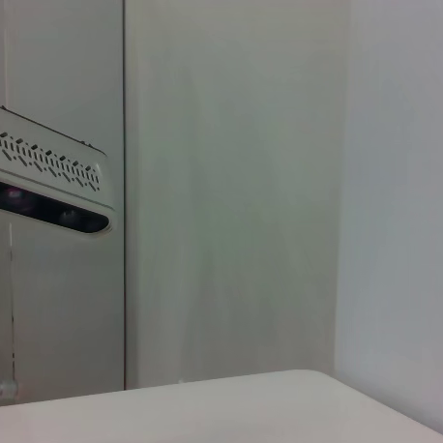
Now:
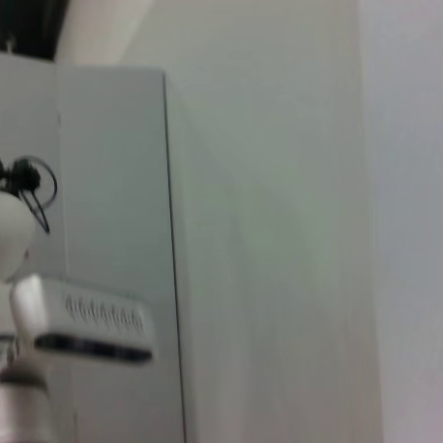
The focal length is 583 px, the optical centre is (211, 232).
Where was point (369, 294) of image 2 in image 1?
[328, 194]
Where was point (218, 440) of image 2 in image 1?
[156, 341]
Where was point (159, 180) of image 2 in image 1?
[107, 66]
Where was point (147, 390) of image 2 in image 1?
[85, 289]
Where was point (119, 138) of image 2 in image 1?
[64, 14]
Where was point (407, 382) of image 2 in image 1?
[364, 280]
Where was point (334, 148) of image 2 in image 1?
[306, 32]
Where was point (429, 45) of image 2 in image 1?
out of view
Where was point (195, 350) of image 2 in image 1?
[138, 251]
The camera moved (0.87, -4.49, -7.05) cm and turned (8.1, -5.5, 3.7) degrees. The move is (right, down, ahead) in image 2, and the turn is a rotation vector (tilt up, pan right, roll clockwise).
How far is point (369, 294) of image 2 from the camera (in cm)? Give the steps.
In image 1: (328, 194)
Lens distortion: small
Corrected for the turn = (328, 194) rotated by (-8.1, 5.5, -3.7) degrees = (387, 267)
Shift in y = 267 − 294 = -27 px
Pixels from centre = 267 − 232 = 35 px
Depth = (focal length × move down − pixels from centre × move ahead) / shift = (583 × (-4.49) − 35 × (-7.05)) / (-27) = (-2617.67 − (-246.75)) / (-27) = -2370.92 / (-27) = 87.8 cm
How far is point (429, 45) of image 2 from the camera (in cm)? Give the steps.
In image 1: out of view, so can't triangulate
Depth ≈ 64.7 cm
